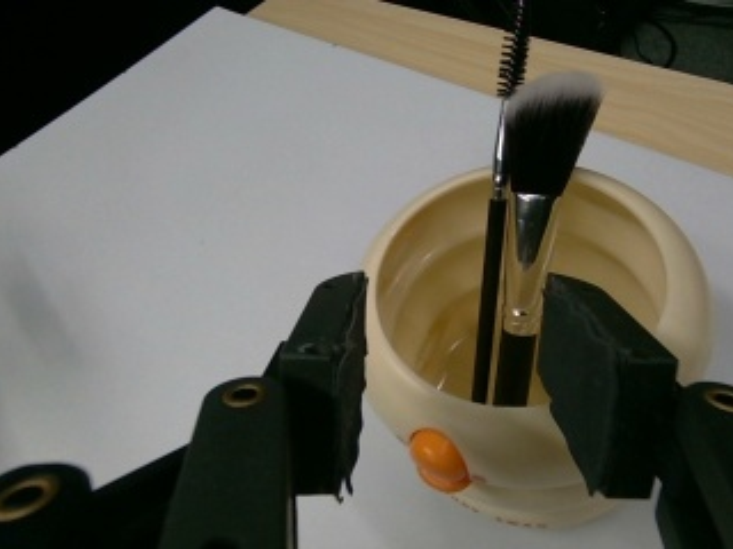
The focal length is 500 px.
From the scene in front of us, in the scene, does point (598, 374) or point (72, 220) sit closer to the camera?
point (598, 374)

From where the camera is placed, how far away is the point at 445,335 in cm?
20.5

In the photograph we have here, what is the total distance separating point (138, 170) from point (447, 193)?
33.8 cm

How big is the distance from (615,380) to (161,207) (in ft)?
1.210

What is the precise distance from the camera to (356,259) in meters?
0.289

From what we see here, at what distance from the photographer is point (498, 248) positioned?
6.31 inches

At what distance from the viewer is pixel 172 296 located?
0.321 m

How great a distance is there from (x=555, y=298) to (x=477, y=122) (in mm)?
259

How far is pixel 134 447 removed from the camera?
266 millimetres

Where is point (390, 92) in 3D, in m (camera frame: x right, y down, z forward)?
(0.019, -0.137, 0.373)

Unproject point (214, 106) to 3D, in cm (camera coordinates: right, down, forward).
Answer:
(-13.1, -14.5, 44.0)

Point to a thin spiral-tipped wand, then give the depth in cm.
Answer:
[493, 207], 15.6 cm

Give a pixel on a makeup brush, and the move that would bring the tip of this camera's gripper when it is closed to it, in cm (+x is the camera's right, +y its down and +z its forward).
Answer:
[532,229], offset (3.3, -2.0, 3.5)

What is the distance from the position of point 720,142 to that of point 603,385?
0.295 metres

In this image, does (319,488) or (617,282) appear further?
(617,282)

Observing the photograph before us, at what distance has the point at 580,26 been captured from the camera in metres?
1.295

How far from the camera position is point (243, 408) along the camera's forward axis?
67 mm

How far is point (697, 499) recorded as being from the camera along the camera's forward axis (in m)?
0.059

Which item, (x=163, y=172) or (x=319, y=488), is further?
(x=163, y=172)
